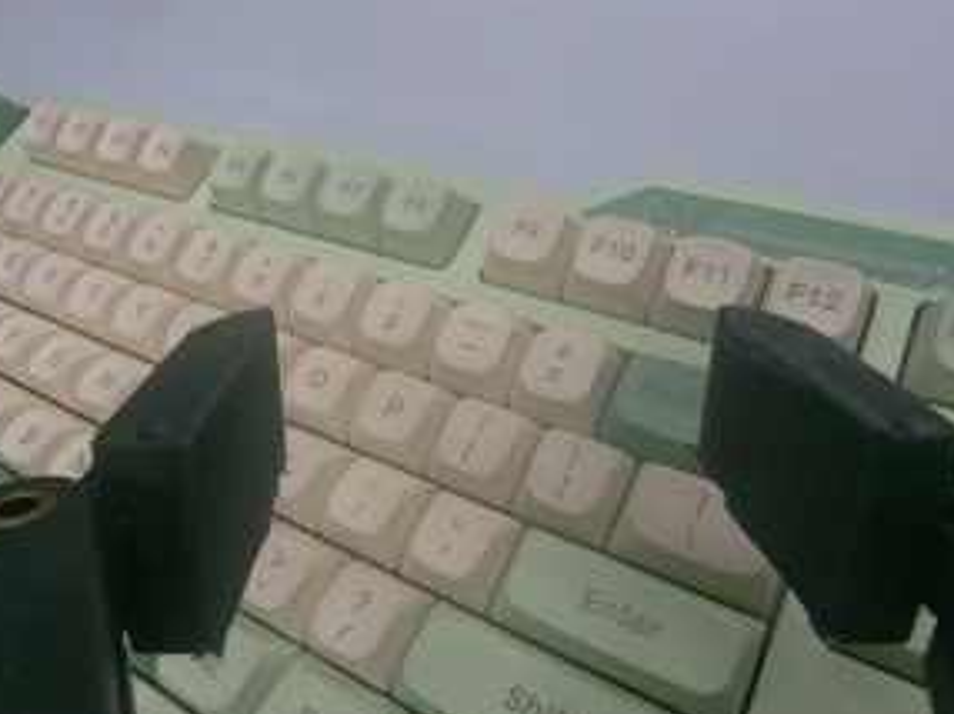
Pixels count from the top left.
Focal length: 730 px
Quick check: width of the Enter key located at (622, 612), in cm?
1.7 centimeters
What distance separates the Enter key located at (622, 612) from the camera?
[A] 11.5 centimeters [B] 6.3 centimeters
[A]
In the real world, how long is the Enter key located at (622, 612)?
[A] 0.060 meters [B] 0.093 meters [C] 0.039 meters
[C]
